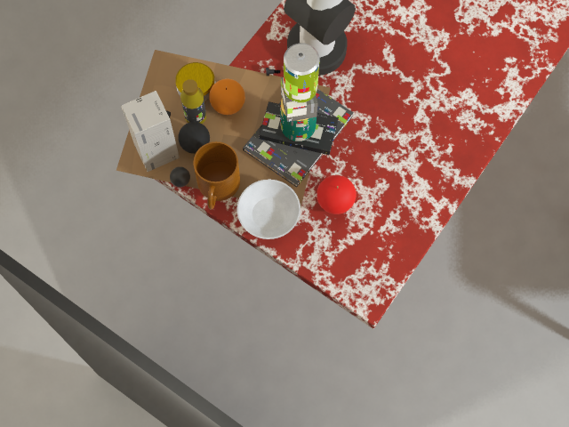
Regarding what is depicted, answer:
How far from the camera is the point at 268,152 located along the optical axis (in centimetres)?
205.9

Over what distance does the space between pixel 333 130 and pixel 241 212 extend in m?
0.263

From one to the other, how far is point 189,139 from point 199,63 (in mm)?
192

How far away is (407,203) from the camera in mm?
2038

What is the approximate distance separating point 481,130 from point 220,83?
22.29 inches

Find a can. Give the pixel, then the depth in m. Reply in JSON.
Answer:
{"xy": [300, 73], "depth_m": 1.773}

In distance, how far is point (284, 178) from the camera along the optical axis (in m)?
2.054

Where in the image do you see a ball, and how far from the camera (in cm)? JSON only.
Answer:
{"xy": [180, 176], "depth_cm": 201.1}

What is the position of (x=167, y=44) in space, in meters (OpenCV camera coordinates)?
(-0.370, -0.533, 3.087)

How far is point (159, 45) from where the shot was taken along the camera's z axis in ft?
10.124

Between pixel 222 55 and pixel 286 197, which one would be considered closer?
pixel 286 197

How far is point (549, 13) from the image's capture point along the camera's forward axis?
7.193 feet

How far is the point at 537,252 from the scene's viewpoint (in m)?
2.862

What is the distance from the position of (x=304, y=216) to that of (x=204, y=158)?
239 millimetres

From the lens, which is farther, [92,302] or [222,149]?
[92,302]

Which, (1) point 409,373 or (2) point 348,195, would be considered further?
(1) point 409,373

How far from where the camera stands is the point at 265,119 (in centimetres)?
206.2

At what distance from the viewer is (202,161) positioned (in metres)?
2.022

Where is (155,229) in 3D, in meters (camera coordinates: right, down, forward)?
(-0.382, 0.046, 2.881)
